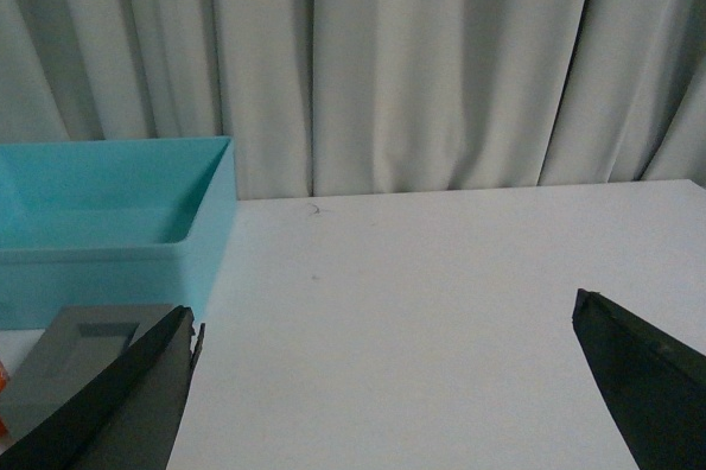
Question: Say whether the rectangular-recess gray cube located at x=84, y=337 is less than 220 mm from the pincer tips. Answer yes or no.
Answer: no

